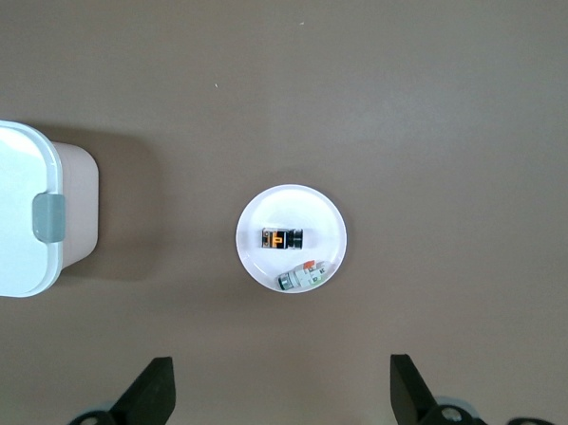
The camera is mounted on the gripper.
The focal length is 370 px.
> What's the distance between the gripper's fingertips and the orange switch near (283, 238) in m? Round it.
0.44 m
